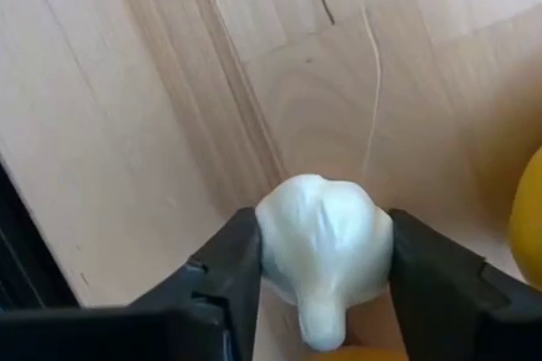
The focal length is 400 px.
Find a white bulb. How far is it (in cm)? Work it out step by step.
Position in the image: (323, 223)
Edge pixels: (287, 179), (360, 302)
Apparent size = √((360 − 287)² + (302 − 179)²) = 143 px
Actual size ≈ 3.2 cm
Depth = focal length × actual size / apparent size = 400 × 3.2 / 143 = 9.0 cm
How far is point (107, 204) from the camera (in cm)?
12.5
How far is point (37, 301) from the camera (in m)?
0.135
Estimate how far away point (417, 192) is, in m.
0.103
